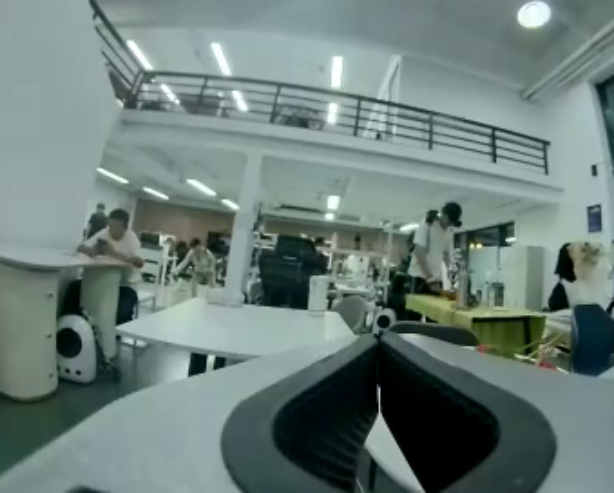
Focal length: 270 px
Is the separation between the point at (x=211, y=147) and the camera under 3 m? True or false? false
Straight-line distance, the point at (x=564, y=240) to the point at (x=245, y=162) (metres)? approximately 6.11 m
Between the point at (x=243, y=69) and the point at (x=245, y=162), which is nearer the lens? the point at (x=245, y=162)
Find out if the point at (x=310, y=229) is farther than 2.7 m from the camera
True or false? true
